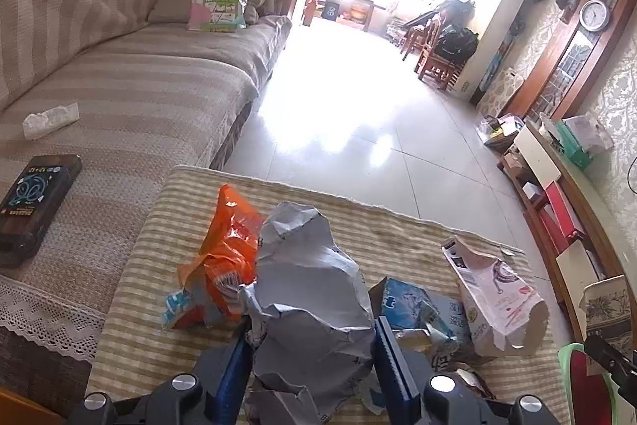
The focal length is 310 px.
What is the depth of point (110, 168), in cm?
37.0
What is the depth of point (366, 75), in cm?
204.8
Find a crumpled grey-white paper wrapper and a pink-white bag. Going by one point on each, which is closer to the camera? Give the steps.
Crumpled grey-white paper wrapper: pixel (309, 308), depth ≈ 10.0 cm
Pink-white bag: pixel (495, 298), depth ≈ 25.1 cm
Depths: 10.0 < 25.1
Closer to the camera: crumpled grey-white paper wrapper
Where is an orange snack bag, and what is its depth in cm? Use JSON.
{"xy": [226, 242], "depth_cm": 21.7}
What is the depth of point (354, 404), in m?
0.23
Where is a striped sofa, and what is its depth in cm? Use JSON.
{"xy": [103, 77], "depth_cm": 52.9}
